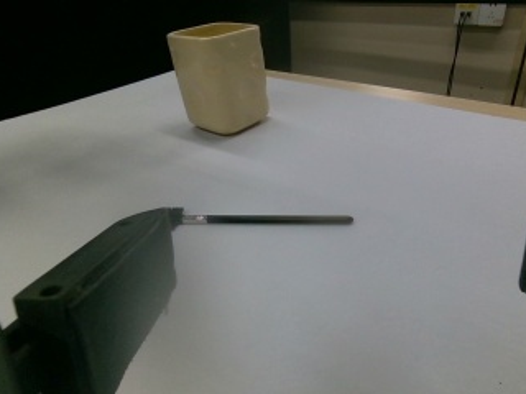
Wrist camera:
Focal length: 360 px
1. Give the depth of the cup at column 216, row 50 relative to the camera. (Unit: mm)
The camera is separated from the cup at column 216, row 50 by 362 millimeters.
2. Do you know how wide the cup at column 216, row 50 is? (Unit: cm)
From the image, the width of the cup at column 216, row 50 is estimated at 9.8 centimeters.
